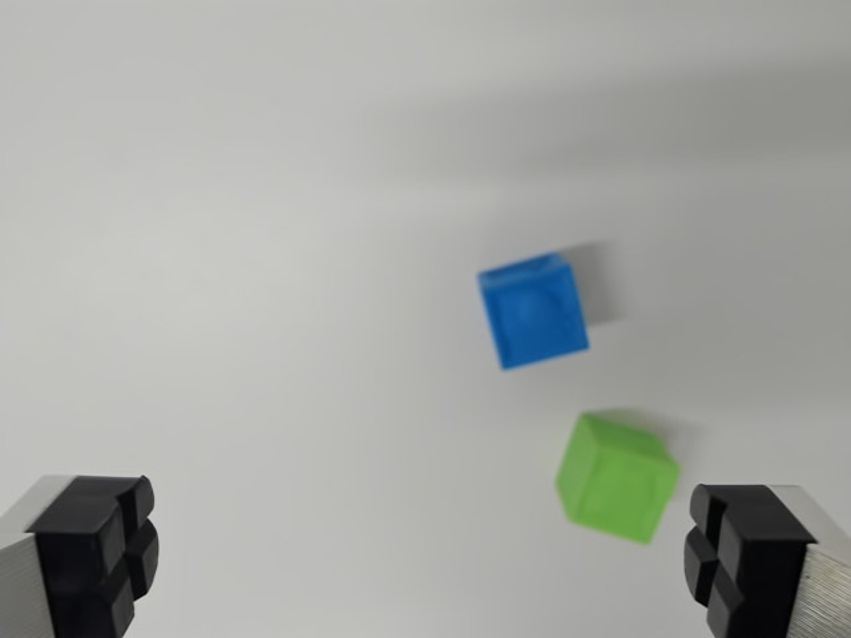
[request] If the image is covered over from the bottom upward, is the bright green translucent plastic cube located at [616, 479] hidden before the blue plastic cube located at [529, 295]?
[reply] Yes
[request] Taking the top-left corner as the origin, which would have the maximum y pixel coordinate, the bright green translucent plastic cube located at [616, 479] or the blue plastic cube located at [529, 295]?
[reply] The bright green translucent plastic cube
